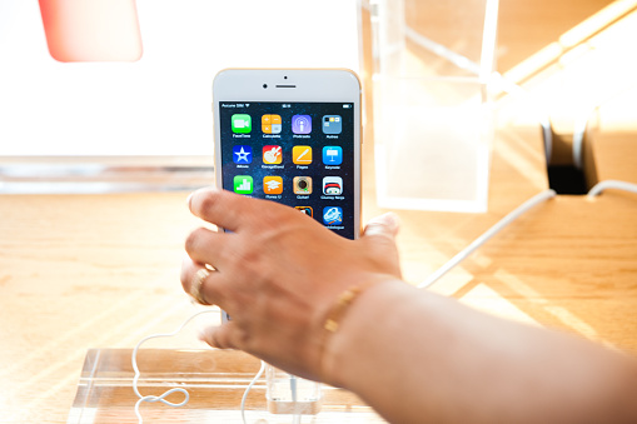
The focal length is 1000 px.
Input: Please tell me the depth of the white smartphone seen at (290,139) as seen from the camera. In mm, please.
Output: roughly 530 millimetres
